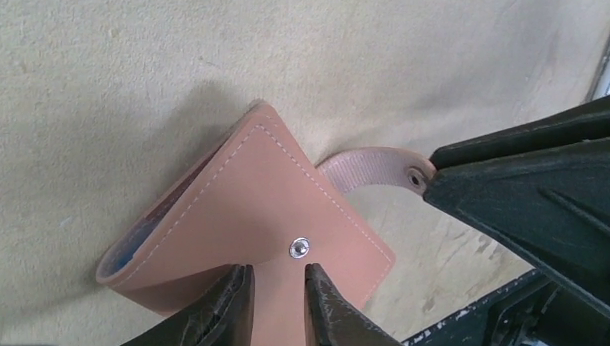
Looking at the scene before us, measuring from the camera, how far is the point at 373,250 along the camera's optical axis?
0.18m

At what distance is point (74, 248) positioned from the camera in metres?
0.13

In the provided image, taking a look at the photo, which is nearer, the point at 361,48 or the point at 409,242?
the point at 361,48

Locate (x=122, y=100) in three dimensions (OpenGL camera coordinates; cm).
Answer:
(-5.3, 2.1, -12.5)

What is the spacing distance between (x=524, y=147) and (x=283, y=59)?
3.51 inches

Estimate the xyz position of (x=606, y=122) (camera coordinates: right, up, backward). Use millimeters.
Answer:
(99, 16, -142)

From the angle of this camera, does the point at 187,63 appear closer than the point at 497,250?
Yes

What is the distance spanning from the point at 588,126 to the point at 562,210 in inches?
1.17

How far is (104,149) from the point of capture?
0.414ft

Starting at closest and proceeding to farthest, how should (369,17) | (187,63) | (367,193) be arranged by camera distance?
(187,63) < (369,17) < (367,193)

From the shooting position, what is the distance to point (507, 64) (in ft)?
0.80

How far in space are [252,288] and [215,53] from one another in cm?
7.6

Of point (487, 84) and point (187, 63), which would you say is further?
point (487, 84)

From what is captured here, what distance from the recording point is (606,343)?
0.36 metres

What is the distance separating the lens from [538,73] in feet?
0.88

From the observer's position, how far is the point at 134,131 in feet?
0.43

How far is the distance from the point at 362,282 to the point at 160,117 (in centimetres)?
10.9

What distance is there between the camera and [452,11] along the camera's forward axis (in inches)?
7.87

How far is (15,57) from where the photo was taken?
106 mm

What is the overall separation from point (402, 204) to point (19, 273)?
174 mm

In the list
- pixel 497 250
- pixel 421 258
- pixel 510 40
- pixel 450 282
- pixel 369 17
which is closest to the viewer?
pixel 369 17

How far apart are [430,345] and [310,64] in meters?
0.24

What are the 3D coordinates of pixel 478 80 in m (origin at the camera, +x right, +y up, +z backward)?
(0.092, 0.049, -0.232)
